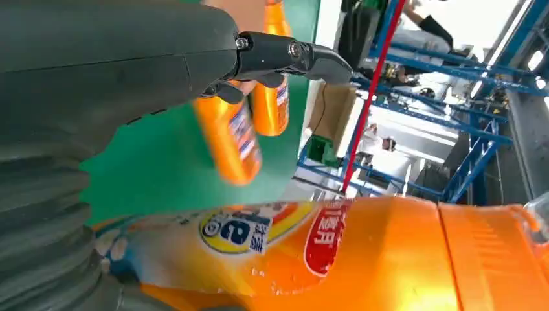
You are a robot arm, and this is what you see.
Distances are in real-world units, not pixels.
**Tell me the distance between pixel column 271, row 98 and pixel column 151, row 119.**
about 24.9cm

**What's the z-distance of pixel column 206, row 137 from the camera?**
about 47.5cm

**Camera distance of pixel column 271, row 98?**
about 53.8cm

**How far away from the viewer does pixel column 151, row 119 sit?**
about 34.8cm

